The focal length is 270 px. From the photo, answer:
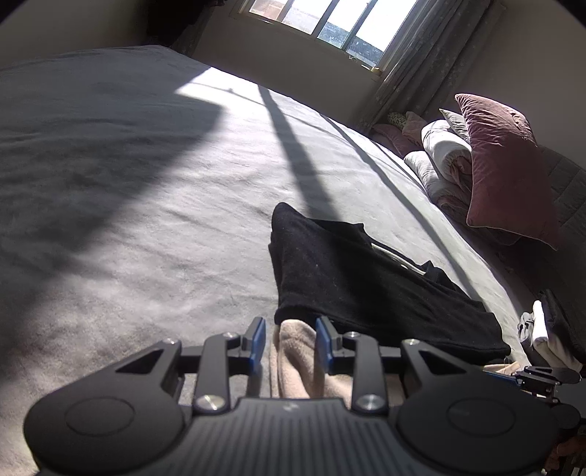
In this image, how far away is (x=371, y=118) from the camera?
6.658ft

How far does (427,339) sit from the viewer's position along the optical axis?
23.0 centimetres

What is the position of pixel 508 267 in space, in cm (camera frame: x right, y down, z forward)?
(84.7, 3.7, 82.0)

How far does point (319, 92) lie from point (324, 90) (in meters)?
0.050

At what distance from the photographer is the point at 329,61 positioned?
1.901 metres

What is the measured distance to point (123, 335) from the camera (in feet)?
0.412

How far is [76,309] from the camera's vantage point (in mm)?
118

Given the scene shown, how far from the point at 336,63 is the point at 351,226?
90.46 inches

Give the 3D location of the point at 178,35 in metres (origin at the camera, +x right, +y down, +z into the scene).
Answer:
(-0.864, -1.718, 1.449)

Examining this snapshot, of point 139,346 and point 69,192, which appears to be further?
point 69,192

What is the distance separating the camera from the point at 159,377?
0.066 metres

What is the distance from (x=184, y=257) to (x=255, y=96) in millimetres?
889

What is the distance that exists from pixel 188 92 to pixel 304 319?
2.095 feet

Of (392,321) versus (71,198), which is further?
(392,321)

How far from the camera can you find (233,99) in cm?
66.3

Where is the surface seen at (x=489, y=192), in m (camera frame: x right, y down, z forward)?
(0.655, -0.217, 0.708)

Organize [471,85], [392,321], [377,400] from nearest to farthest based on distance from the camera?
[377,400], [392,321], [471,85]

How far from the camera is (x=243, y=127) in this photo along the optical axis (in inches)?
19.40

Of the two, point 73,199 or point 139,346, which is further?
point 73,199

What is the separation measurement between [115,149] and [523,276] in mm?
1322

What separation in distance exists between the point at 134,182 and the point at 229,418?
0.789 ft

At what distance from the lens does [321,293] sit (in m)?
0.203

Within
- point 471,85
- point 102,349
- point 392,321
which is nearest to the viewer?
point 102,349
